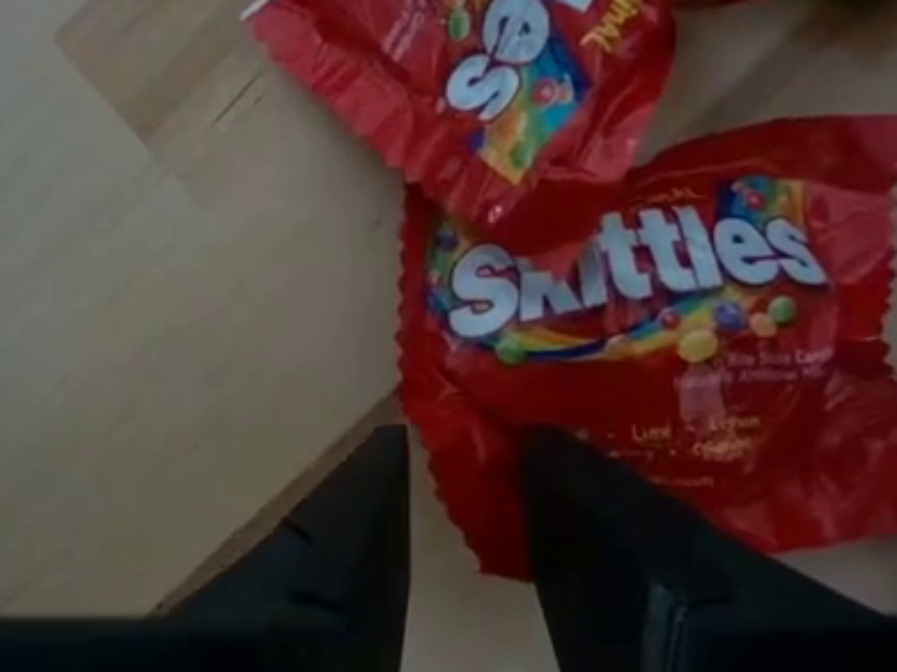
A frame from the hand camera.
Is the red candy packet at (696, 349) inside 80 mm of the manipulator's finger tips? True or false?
true
